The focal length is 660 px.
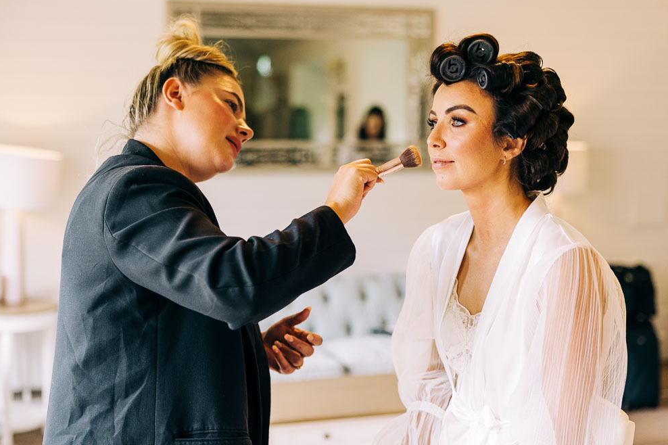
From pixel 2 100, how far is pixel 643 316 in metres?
4.02

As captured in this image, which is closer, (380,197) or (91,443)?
(91,443)

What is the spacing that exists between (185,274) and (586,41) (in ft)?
14.3

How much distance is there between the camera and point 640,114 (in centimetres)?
475

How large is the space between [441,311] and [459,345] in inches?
3.8

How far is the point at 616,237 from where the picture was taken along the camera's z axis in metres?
4.75

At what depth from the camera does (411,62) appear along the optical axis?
4.19m

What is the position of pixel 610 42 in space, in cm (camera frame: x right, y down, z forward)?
(196, -127, 463)

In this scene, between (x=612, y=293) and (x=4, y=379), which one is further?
(x=4, y=379)

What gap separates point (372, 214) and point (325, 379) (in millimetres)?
1618

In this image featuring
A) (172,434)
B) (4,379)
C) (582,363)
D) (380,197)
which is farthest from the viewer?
(380,197)

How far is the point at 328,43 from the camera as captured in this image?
4083 millimetres

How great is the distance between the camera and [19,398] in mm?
3861

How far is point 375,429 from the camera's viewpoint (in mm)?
2599

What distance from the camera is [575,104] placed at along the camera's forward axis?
4608 millimetres

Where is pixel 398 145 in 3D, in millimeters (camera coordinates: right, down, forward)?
(418, -496, 4250)

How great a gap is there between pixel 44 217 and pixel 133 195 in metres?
3.14

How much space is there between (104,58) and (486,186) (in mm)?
3030

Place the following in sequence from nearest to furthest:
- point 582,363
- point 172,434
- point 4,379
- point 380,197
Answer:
1. point 172,434
2. point 582,363
3. point 4,379
4. point 380,197

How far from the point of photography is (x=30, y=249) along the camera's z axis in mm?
3840

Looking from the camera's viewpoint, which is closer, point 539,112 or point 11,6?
point 539,112

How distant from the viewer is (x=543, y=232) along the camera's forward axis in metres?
1.36

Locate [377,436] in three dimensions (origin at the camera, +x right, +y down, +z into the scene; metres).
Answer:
(0.10, 0.50, 1.54)
